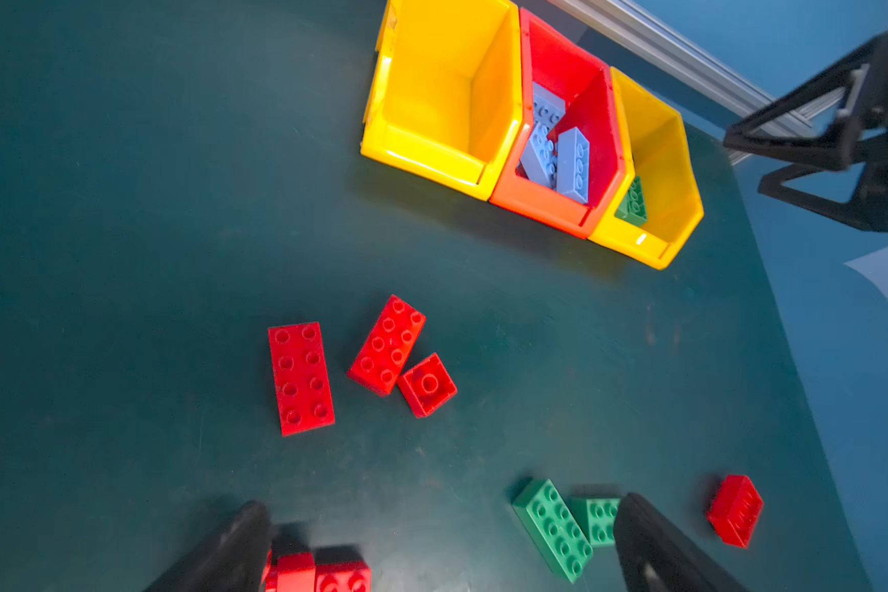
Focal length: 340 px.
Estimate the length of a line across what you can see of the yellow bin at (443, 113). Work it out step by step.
Actual span ≈ 12.2 cm
Edge pixels: (375, 71), (521, 97)
Span in the image = √((521 − 375)² + (97 − 71)²) = 148 px
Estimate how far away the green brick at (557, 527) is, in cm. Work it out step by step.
Actual span ≈ 3.6 cm
Edge pixels: (534, 542), (573, 518)
Span in the image = √((573 − 534)² + (542 − 518)²) = 46 px
Depth = focal length × actual span / span in the image = 340 × 3.6 / 46 = 26.6 cm
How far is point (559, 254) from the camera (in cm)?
37.2
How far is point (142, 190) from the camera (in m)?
0.228
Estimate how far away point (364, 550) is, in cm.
22.3
